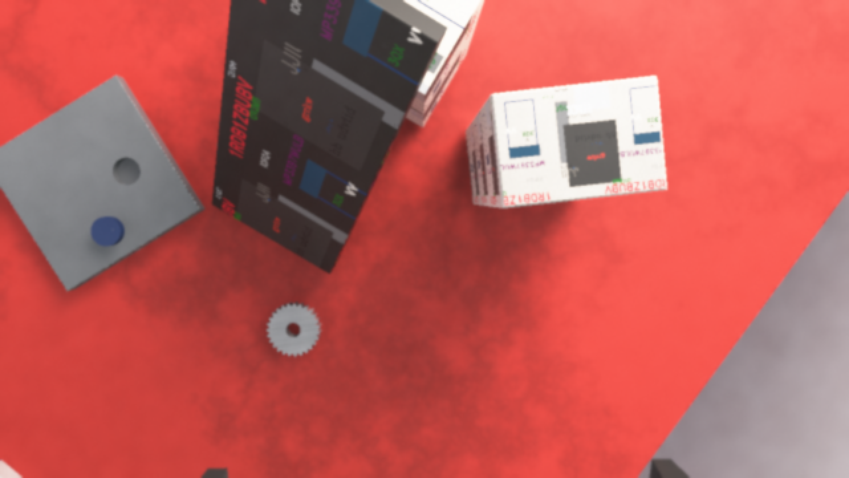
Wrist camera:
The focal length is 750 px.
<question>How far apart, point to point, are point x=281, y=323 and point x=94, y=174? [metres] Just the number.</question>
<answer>0.15</answer>
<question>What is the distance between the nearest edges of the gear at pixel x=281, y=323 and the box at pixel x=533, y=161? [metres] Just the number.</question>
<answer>0.12</answer>
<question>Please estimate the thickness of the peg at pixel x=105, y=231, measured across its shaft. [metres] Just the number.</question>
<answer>0.02</answer>
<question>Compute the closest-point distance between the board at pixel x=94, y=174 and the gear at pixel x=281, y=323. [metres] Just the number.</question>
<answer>0.08</answer>
